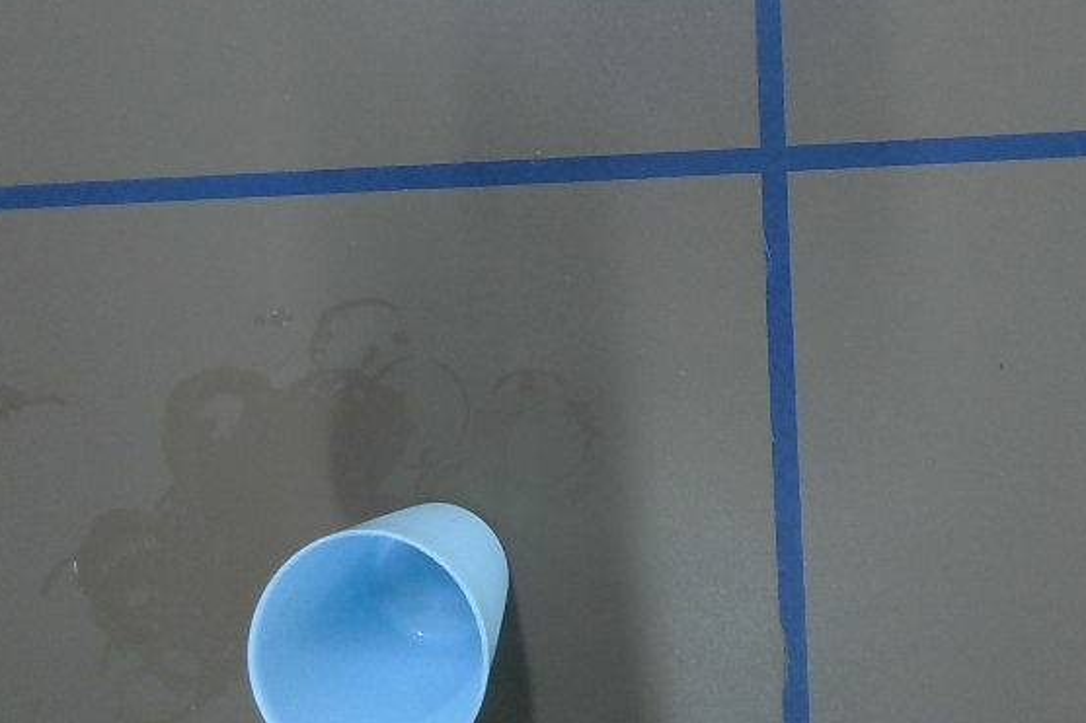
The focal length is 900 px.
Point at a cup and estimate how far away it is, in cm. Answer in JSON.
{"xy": [379, 622], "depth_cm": 35.0}
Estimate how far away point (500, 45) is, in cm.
36.1
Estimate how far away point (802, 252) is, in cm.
35.0
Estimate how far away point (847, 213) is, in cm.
34.9
